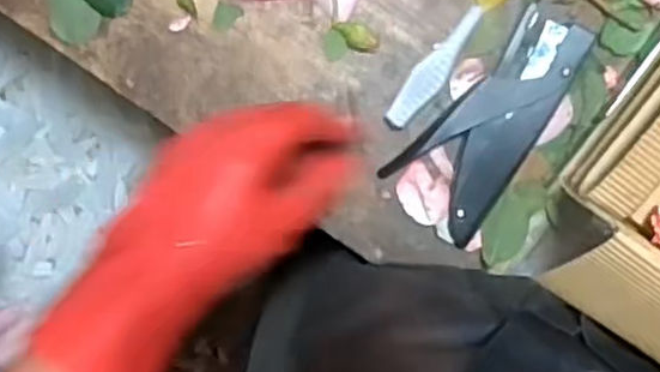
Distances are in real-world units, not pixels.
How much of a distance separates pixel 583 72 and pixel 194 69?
254 mm

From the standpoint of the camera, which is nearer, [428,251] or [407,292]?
[407,292]

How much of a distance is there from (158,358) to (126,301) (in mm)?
30

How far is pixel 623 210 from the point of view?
1.422ft

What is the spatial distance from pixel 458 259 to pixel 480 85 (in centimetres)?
11.9

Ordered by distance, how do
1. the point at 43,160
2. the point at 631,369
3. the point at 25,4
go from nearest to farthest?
1. the point at 631,369
2. the point at 25,4
3. the point at 43,160

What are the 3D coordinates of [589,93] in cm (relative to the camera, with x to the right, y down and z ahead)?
(16.6, -5.9, 52.9)

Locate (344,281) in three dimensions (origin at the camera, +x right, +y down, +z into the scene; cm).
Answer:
(0.9, 6.3, 54.6)

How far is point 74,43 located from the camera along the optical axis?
21.76 inches

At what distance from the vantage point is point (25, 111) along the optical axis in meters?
1.051

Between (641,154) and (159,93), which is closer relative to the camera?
(641,154)

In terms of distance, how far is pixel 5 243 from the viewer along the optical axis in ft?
3.425

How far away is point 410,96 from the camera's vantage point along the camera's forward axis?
0.529m

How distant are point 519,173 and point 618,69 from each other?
0.298 ft

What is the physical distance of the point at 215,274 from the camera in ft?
1.278

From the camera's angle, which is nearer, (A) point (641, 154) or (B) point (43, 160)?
(A) point (641, 154)

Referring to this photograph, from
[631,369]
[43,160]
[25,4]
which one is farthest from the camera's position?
[43,160]

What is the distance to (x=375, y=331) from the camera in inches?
18.38

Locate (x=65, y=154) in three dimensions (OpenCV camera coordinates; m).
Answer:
(-0.338, -0.040, 1.042)

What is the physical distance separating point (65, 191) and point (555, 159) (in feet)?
2.331

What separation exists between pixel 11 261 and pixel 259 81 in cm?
63.5

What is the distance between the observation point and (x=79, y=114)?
3.398ft

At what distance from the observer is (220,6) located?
1.787 ft
